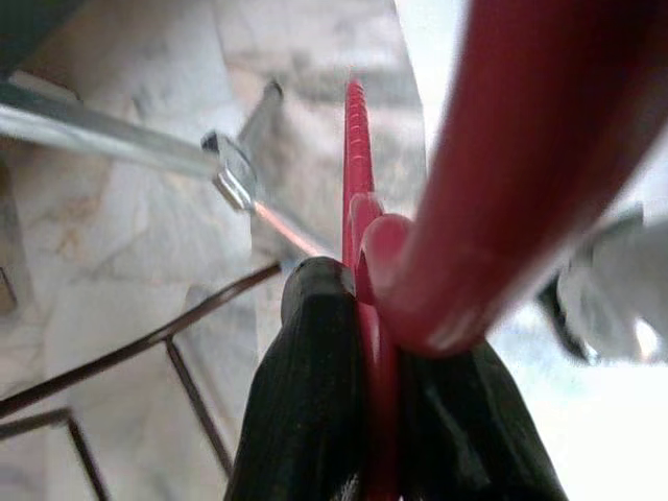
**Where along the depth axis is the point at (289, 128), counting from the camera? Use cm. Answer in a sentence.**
The z-distance from the camera to the point at (289, 128) is 68.7 cm.

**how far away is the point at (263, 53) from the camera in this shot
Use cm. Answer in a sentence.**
Measured from the camera, the point at (263, 53) is 70.2 cm away.

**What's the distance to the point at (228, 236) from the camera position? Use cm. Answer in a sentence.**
The point at (228, 236) is at a depth of 73.4 cm.

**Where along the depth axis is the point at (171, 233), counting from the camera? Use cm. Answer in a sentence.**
In camera coordinates, the point at (171, 233) has a depth of 77.5 cm.

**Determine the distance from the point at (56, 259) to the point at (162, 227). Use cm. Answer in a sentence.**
The vector from the point at (56, 259) to the point at (162, 227) has a length of 26.8 cm.

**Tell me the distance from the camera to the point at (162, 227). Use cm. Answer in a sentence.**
In this image, the depth of the point at (162, 227) is roughly 78.1 cm.

